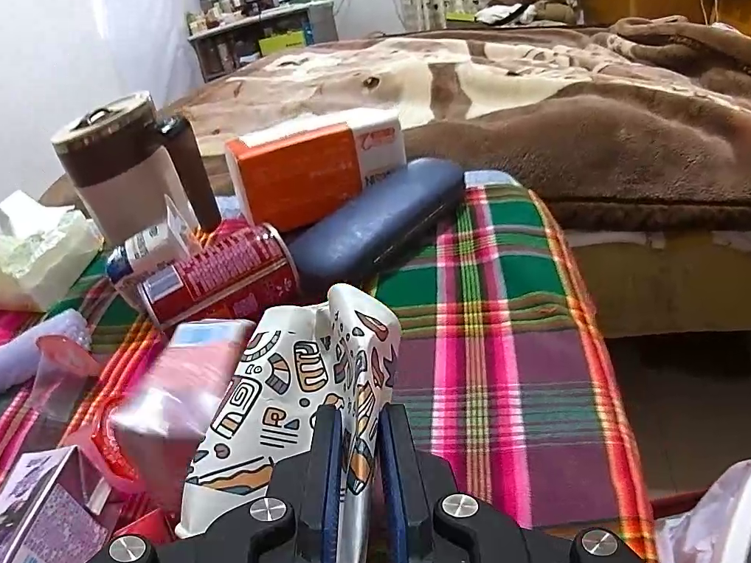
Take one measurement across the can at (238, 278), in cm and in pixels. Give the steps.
Physical size ~ 8.4 cm
Opposite edges: (153, 322), (289, 252)
Apparent size = sqrt((289 - 153)**2 + (322 - 252)**2) = 153 px
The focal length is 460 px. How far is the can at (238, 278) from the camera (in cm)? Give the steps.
Depth = focal length * physical size / apparent size = 460 * 8.4 / 153 = 25.3 cm
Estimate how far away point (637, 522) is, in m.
0.131
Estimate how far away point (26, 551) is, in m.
0.111
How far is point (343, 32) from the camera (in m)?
2.309
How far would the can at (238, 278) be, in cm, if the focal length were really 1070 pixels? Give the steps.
Depth = focal length * physical size / apparent size = 1070 * 8.4 / 153 = 58.7 cm
